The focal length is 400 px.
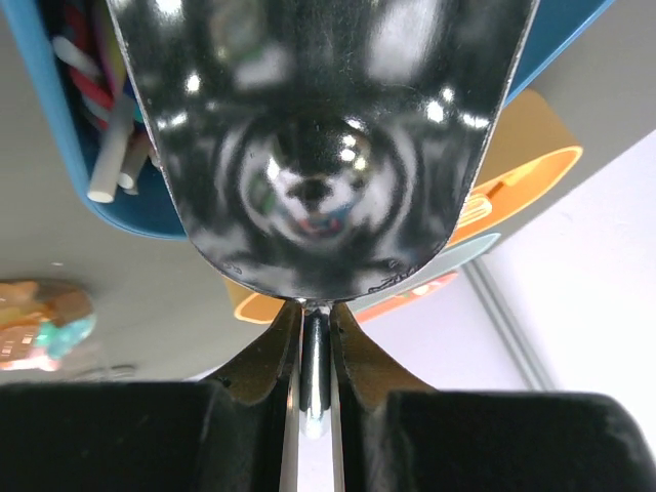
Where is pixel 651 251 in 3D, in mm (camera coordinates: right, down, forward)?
(378, 3, 463)

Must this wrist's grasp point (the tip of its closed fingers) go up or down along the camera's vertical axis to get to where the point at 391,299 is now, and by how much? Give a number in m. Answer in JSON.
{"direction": "down", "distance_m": 0.041}

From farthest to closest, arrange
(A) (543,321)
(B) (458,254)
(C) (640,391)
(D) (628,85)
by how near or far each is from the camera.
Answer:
1. (A) (543,321)
2. (C) (640,391)
3. (B) (458,254)
4. (D) (628,85)

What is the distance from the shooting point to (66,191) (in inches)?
5.21

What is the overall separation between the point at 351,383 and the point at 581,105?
0.262 meters

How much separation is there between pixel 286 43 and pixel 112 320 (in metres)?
0.252

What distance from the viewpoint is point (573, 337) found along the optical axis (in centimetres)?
63.0

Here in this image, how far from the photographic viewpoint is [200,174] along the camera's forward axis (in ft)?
0.259

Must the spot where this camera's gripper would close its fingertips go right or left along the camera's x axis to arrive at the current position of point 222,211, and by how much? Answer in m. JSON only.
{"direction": "left", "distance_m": 0.018}

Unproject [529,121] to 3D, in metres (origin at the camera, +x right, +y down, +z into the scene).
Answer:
(0.089, -0.056, 0.175)

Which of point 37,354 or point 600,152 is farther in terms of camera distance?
point 600,152

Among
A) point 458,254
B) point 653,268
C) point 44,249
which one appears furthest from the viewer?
point 653,268

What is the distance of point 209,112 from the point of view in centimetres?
7.2

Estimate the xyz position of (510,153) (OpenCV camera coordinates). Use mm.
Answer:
(78, -41, 170)

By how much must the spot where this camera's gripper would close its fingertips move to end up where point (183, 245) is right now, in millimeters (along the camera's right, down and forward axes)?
(-70, -22, 56)

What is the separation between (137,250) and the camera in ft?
0.622

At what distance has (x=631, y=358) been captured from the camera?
0.540 metres

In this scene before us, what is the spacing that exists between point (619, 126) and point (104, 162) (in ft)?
1.286

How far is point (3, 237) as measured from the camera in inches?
5.54

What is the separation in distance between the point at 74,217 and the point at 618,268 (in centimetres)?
59.3

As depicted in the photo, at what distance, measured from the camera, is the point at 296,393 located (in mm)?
101

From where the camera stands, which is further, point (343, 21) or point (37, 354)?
point (37, 354)

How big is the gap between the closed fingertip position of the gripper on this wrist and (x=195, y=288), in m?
0.150

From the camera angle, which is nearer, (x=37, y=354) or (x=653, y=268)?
(x=37, y=354)

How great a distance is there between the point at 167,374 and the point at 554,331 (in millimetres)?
608

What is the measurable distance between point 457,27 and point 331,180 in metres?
0.034

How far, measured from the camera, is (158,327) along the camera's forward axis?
12.59 inches
